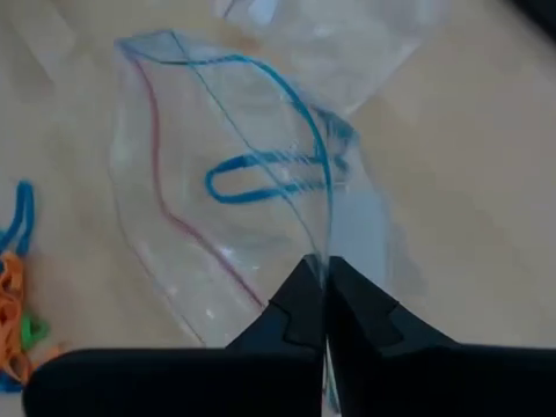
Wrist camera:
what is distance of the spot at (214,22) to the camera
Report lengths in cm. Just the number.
33.1
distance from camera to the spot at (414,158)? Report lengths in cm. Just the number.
28.7
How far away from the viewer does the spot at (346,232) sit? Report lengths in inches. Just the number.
11.3
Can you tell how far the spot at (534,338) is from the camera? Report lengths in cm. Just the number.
25.5
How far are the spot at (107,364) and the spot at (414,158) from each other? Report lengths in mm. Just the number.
284
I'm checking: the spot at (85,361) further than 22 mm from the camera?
Yes.
